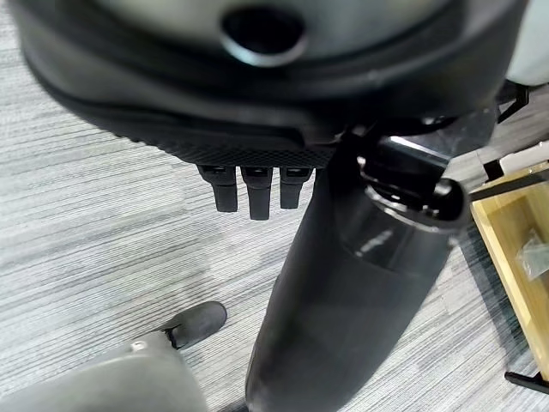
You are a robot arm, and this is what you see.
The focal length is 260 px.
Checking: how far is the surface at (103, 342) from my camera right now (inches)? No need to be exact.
Approx. 19 inches
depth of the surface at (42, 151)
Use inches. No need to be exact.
Approx. 19 inches
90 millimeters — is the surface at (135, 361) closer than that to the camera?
Nope
